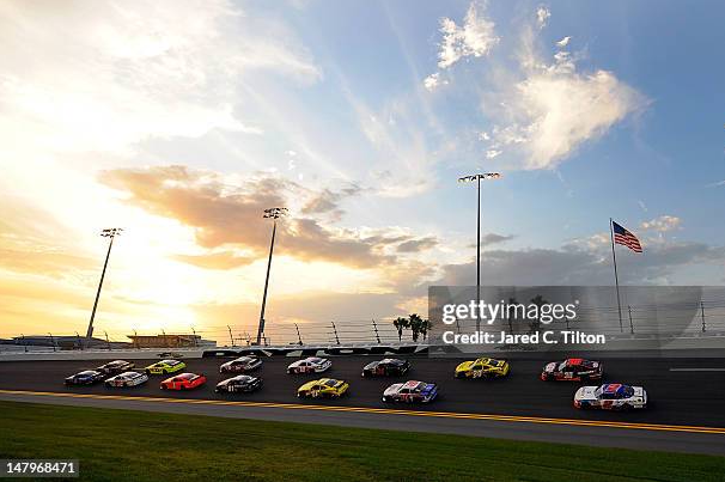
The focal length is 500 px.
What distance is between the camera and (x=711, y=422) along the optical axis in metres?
23.5

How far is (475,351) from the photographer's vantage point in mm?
46460

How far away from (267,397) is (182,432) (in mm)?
14602

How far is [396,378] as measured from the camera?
120 ft

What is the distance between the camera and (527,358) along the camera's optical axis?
133 feet

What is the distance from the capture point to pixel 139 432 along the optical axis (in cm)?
2045

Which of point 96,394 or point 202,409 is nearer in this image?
point 202,409

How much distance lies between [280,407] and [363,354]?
53.2 feet

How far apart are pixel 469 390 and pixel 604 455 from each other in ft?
46.9

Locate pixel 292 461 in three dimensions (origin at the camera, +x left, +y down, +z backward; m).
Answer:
(2.16, 6.82, -15.53)

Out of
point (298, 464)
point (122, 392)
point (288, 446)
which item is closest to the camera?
point (298, 464)

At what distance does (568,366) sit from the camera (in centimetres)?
3212

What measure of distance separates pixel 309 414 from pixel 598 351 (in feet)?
86.2

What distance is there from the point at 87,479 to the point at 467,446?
13.4m

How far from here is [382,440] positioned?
20.6 m

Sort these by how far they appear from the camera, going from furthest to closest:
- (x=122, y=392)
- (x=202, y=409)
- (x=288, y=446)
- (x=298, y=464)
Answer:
(x=122, y=392) > (x=202, y=409) > (x=288, y=446) > (x=298, y=464)

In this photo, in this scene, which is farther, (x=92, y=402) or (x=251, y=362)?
(x=251, y=362)

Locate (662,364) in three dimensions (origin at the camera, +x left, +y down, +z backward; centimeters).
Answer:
(-2086, 860, -3496)

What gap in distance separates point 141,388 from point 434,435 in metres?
29.7

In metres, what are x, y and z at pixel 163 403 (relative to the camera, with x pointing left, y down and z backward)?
(14.12, 11.56, -35.62)

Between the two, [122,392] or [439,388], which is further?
[122,392]

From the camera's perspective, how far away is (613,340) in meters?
44.6

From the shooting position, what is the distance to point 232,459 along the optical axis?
15.3 meters
